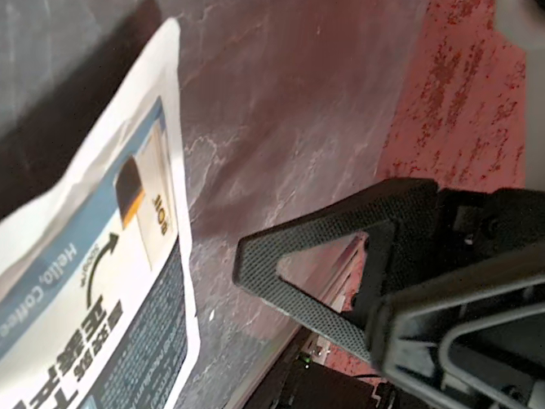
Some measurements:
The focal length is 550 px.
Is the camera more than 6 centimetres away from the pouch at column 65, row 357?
Yes.
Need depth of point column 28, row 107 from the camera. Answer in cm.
9.3 centimetres.
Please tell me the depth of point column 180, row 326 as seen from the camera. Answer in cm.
17.1 centimetres.
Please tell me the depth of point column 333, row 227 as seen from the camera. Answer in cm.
19.9 centimetres.
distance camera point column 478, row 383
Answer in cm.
13.4 centimetres.
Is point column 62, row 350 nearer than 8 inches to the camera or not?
Yes.
